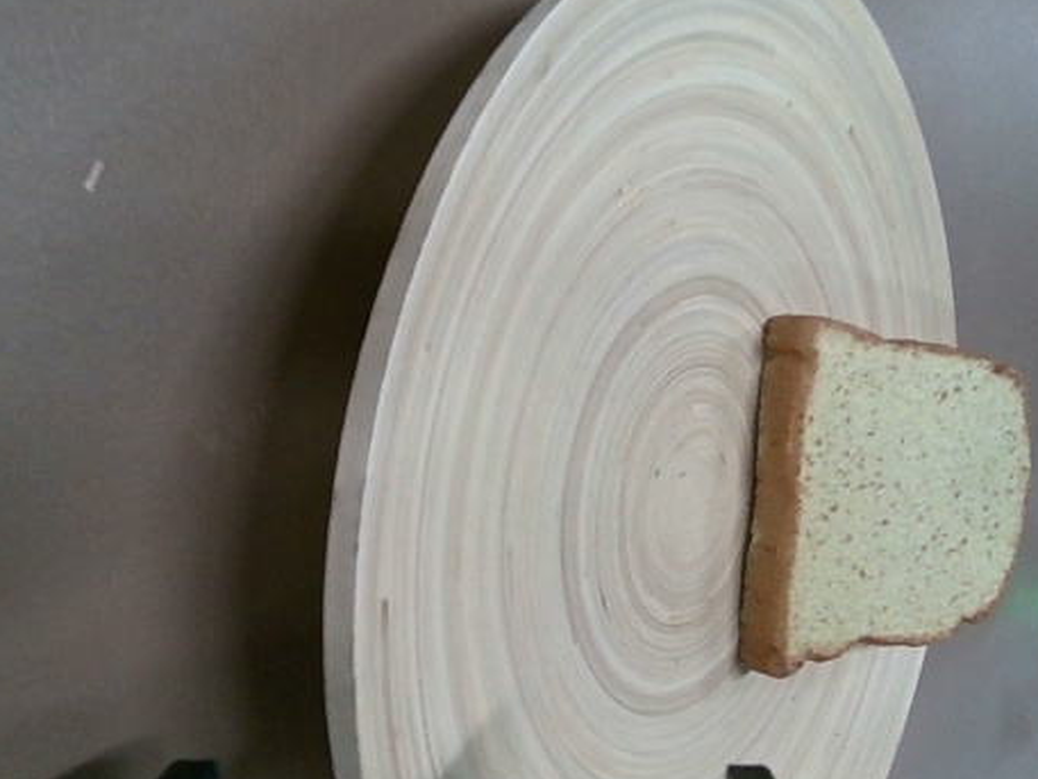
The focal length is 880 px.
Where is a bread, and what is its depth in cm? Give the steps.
Position in the image: (893, 459)
Endpoints: (876, 641), (902, 342)
Apparent span = sqrt((902 - 876)^2 + (641 - 342)^2) = 300 px
Physical span: about 10.3 cm
Distance from the camera = focal length * physical span / apparent span = 880 * 10.3 / 300 = 30.2 cm
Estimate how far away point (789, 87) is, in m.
0.250
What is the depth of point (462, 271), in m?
0.153
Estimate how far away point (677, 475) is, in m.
0.256
